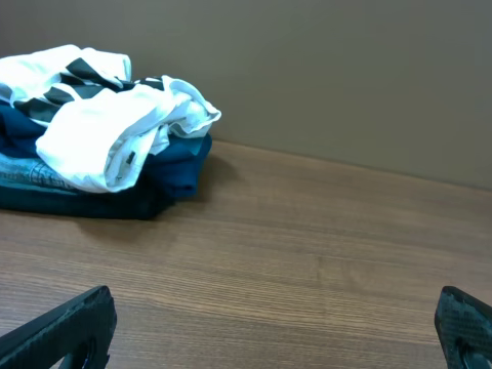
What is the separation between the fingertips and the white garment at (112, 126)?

302 millimeters.

